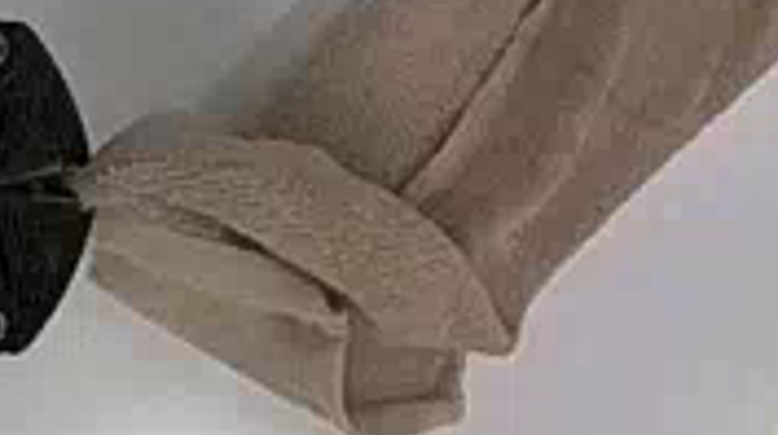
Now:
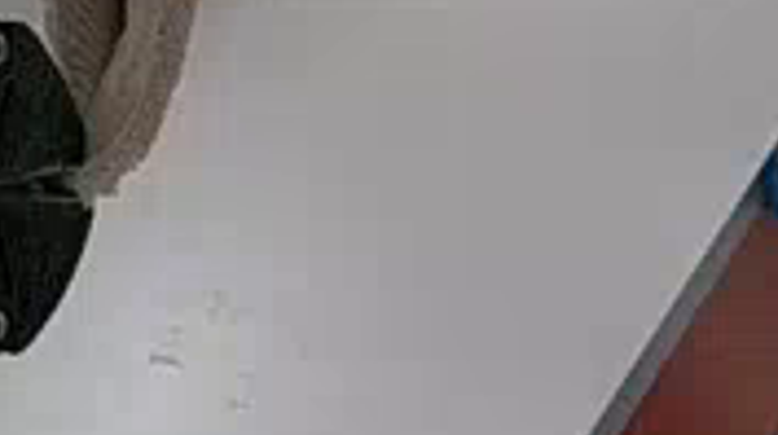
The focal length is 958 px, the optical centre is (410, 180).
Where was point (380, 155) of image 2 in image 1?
out of view
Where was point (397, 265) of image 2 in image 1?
out of view
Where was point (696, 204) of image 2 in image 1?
out of view
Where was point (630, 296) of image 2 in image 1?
out of view
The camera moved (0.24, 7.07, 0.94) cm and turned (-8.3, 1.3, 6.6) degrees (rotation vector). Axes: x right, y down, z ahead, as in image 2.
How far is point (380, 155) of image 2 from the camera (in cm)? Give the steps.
Same point in image 1: out of view, so can't triangulate
Depth by eye: about 43.4 cm
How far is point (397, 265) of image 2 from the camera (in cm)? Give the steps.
Same point in image 1: out of view, so can't triangulate
Depth by eye: about 46.3 cm
